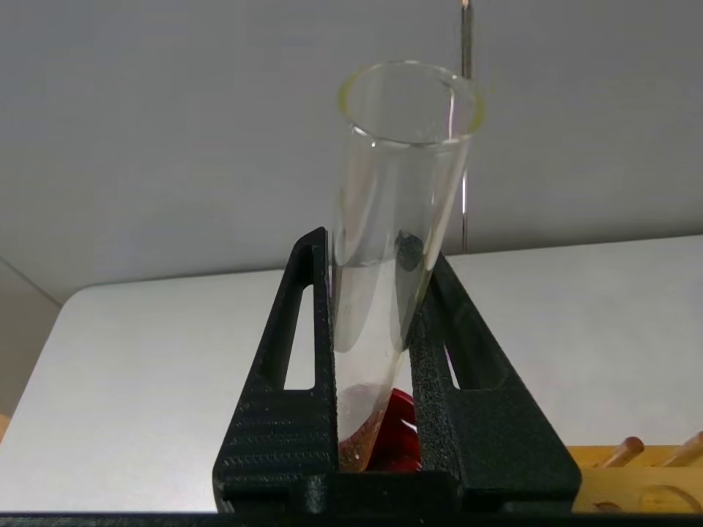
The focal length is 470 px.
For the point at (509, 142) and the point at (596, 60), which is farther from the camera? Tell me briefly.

That's the point at (509, 142).

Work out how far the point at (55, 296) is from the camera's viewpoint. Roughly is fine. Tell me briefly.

48 centimetres from the camera.

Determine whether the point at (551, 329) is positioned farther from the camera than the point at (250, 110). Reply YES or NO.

YES.

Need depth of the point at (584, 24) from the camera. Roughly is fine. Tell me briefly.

Somewhere near 25 centimetres.

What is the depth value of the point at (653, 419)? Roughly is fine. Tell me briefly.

30 centimetres from the camera.

